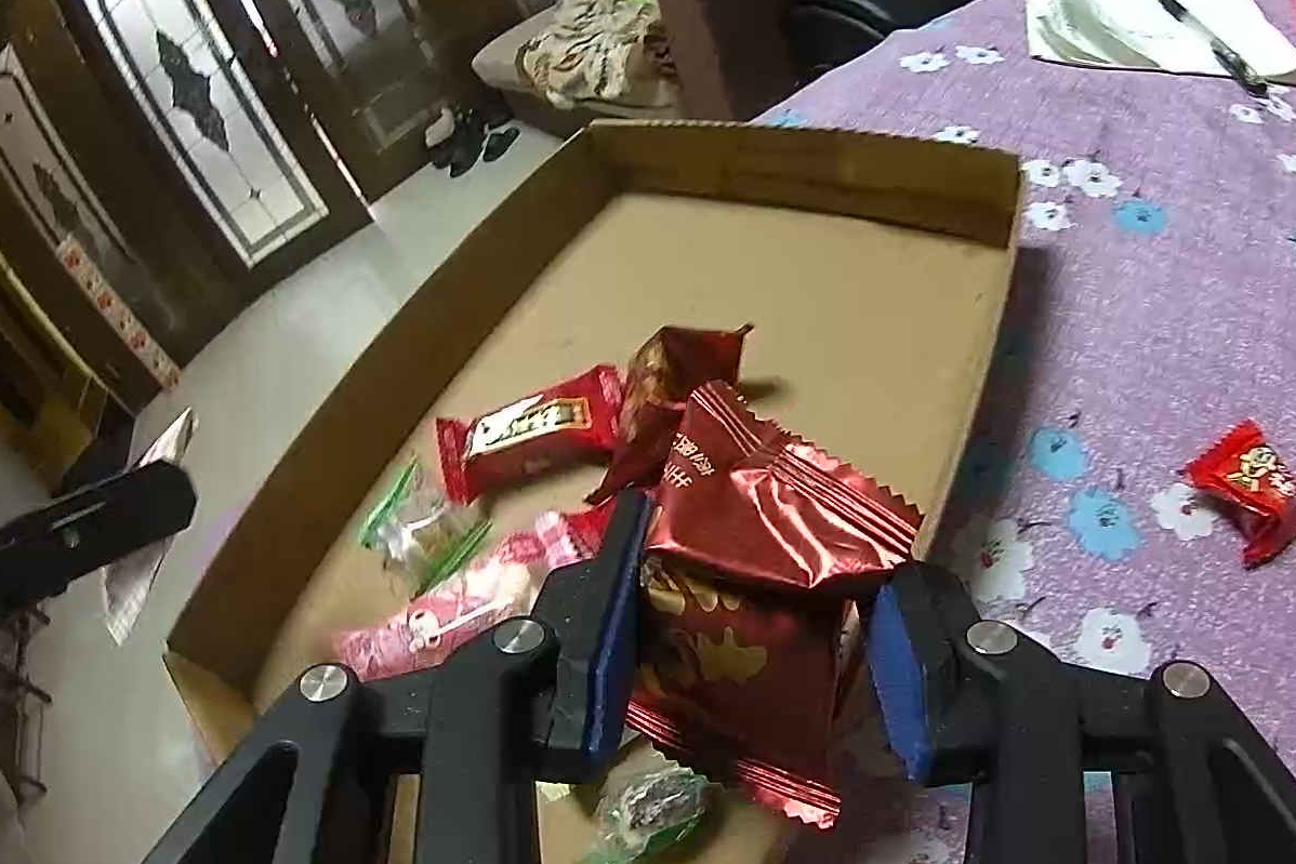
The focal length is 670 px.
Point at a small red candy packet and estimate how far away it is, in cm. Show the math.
Location: (566, 422)
Endpoints: (521, 398), (545, 470)
Span in pixels = sqrt((545 - 521)^2 + (470 - 398)^2) = 76 px
Actual span ≈ 2.5 cm
Depth = focal length * actual span / span in pixels = 670 * 2.5 / 76 = 22.0 cm
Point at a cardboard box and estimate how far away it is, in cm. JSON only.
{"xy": [865, 256], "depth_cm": 24.7}
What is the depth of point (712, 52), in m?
1.235
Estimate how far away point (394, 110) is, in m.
2.503
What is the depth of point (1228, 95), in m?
0.271
